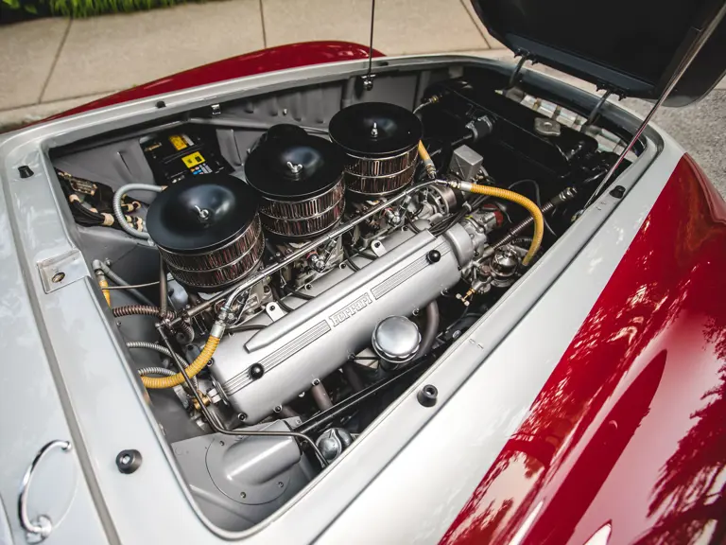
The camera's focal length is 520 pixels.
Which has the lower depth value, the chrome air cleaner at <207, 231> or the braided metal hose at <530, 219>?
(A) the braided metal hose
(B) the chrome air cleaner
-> B
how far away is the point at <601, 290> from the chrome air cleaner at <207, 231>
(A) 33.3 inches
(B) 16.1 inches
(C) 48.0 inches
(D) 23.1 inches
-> D
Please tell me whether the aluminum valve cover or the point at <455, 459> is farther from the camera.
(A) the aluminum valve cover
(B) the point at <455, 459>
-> A
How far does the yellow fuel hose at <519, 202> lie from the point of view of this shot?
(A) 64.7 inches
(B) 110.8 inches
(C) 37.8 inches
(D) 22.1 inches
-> C
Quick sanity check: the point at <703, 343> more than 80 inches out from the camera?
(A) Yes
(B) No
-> B
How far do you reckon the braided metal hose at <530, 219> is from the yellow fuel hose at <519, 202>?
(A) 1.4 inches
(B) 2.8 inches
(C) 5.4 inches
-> B
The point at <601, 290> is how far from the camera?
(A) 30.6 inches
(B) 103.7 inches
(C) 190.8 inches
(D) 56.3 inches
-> A
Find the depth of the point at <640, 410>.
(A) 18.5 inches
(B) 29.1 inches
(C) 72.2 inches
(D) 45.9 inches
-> B
